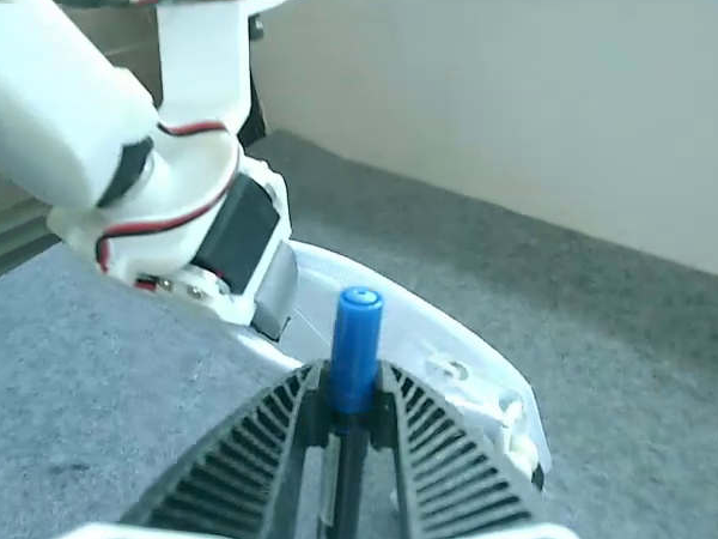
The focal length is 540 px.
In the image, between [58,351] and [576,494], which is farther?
[58,351]

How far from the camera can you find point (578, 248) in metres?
0.480

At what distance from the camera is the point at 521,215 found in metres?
0.532

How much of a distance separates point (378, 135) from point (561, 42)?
0.779 ft

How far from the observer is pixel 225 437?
9.8 centimetres

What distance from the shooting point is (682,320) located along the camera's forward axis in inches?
15.72

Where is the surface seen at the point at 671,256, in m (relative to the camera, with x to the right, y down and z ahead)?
(0.265, -0.011, 0.447)

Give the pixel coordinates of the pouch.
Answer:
(464, 362)

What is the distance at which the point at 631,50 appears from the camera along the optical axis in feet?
1.264

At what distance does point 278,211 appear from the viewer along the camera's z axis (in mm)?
192

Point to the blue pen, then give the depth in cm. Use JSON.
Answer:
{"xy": [358, 339], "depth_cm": 11.6}

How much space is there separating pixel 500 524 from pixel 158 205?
137 mm

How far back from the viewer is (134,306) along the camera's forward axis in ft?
1.695

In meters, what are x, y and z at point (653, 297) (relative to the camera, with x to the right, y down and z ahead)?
(0.235, 0.022, 0.421)

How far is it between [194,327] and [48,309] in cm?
16.1

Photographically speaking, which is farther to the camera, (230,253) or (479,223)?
(479,223)

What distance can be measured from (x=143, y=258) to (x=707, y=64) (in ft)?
1.250

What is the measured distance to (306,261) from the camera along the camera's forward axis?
0.689ft
